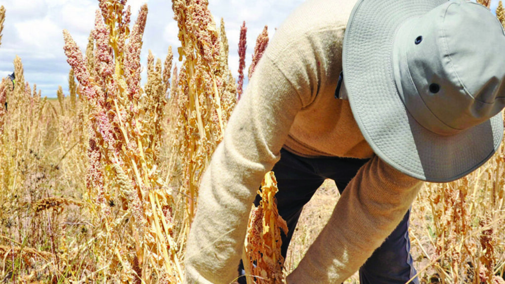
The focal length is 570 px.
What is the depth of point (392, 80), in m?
1.100
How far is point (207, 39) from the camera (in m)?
1.357
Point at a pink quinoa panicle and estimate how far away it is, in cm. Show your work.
Location: (134, 54)
Edges: (129, 97), (144, 4)
Apparent size = sqrt((144 - 129)**2 + (97 - 4)**2) = 94 px
True size ~ 22.5 cm
Distance from the camera = focal length * true size / apparent size = 570 * 22.5 / 94 = 136.4 cm
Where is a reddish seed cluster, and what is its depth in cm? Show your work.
Location: (242, 59)
Edges: (238, 98), (244, 21)
Apparent size = sqrt((244 - 238)**2 + (98 - 21)**2) = 77 px
True size ~ 30.6 cm
Distance from the camera = focal length * true size / apparent size = 570 * 30.6 / 77 = 226.5 cm
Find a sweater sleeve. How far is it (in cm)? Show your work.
Location: (239, 175)
Edges: (197, 282), (278, 69)
Apparent size = sqrt((278 - 197)**2 + (282 - 69)**2) = 228 px
True size ~ 45.6 cm
Distance from the camera = focal length * true size / apparent size = 570 * 45.6 / 228 = 114.0 cm
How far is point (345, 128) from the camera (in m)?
1.296
